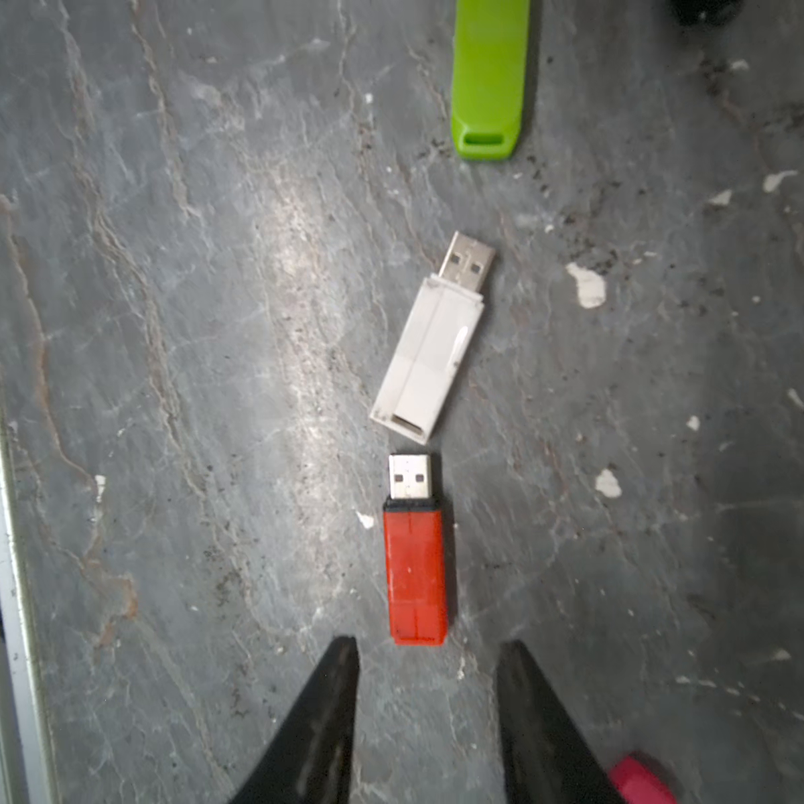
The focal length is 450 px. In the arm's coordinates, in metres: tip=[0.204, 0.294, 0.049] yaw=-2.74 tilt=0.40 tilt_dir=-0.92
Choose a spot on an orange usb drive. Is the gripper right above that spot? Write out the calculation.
Orange usb drive: pixel (414, 520)
Spot straight below the gripper: (449, 582)
Gap right in the picture ≈ -0.010 m
Gap up in the picture ≈ 0.017 m
Picture right, in the arm's axes = (cos(yaw), sin(yaw)) = (cos(-2.74), sin(-2.74)) = (-0.920, -0.391)
Picture up, in the arm's axes = (-sin(yaw), cos(yaw)) = (0.391, -0.920)
Move = gap right · picture right + gap up · picture up = -0.010 · (-0.920, -0.391) + 0.017 · (0.391, -0.920) = (0.016, -0.012) m
Goal = tip + move = (0.204, 0.294) + (0.016, -0.012) = (0.220, 0.282) m
Length of the move = √(0.016² + (-0.012)²) = 0.02000 m
Lined up (within 0.02 m)? 0.02000 ≥ 0.02, so no
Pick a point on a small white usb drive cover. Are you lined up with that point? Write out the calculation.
Small white usb drive cover: pixel (445, 313)
Spot straight below the gripper: (449, 582)
Gap right in the picture ≈ -0.001 m
Gap up in the picture ≈ 0.071 m
Picture right, in the arm's axes = (cos(yaw), sin(yaw)) = (cos(-2.74), sin(-2.74)) = (-0.920, -0.391)
Picture up, in the arm's axes = (-sin(yaw), cos(yaw)) = (0.391, -0.920)
Move = gap right · picture right + gap up · picture up = -0.001 · (-0.920, -0.391) + 0.071 · (0.391, -0.920) = (0.029, -0.065) m
Goal = tip + move = (0.204, 0.294) + (0.029, -0.065) = (0.233, 0.229) m
Length of the move = √(0.029² + (-0.065)²) = 0.071 m
Lined up (within 0.02 m)? 0.071 ≥ 0.02, so no
